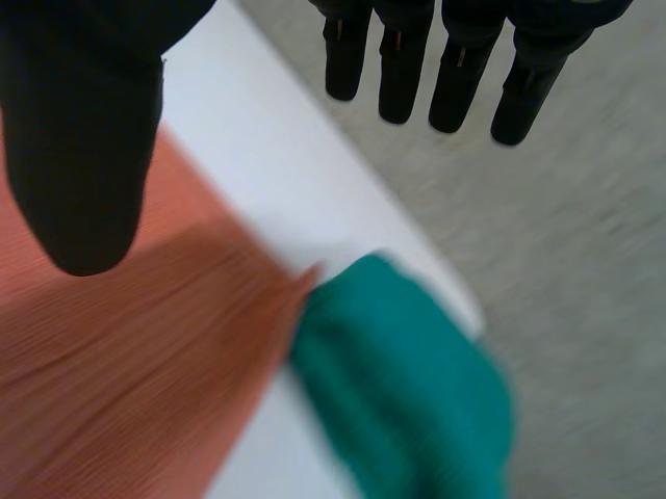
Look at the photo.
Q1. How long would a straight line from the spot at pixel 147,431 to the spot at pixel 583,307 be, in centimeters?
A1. approximately 58.3 cm

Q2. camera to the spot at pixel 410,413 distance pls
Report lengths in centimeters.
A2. approximately 20.7 cm

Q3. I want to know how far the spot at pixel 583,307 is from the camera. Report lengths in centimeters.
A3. approximately 56.6 cm

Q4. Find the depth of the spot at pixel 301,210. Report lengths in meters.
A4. approximately 0.378 m

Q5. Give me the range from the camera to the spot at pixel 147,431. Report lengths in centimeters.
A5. approximately 17.3 cm

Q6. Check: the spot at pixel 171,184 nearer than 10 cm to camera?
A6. no

